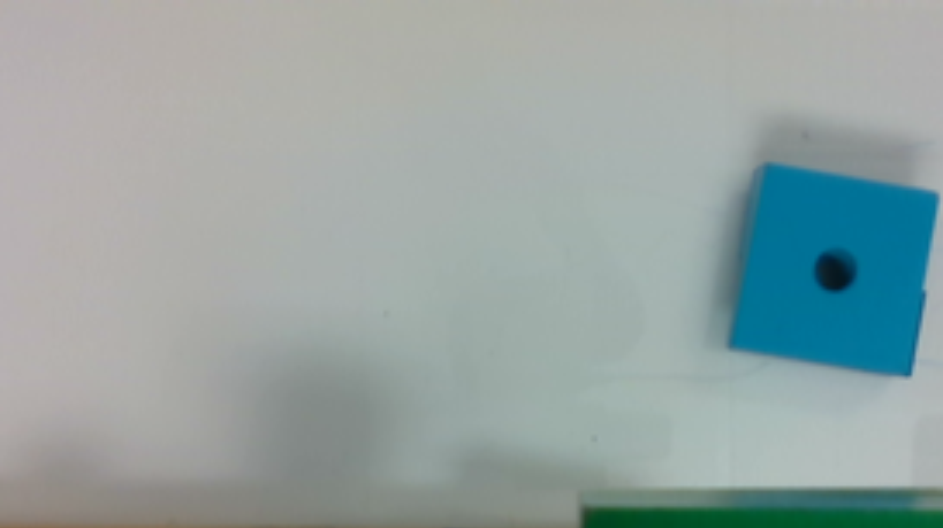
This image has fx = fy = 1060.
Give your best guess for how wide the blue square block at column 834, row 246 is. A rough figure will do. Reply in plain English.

About 7 centimeters.

